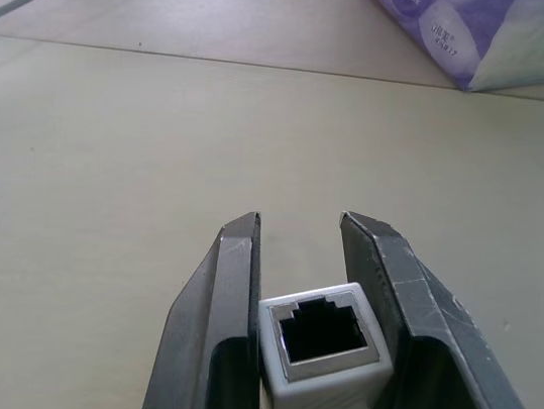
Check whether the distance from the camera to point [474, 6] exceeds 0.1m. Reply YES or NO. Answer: YES
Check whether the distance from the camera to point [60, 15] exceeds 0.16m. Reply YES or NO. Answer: YES
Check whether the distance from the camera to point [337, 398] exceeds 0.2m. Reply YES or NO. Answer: NO
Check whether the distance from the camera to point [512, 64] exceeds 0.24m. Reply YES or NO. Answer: NO
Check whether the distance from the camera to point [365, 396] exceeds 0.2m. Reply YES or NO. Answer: NO
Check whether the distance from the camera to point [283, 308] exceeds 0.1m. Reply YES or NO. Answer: NO
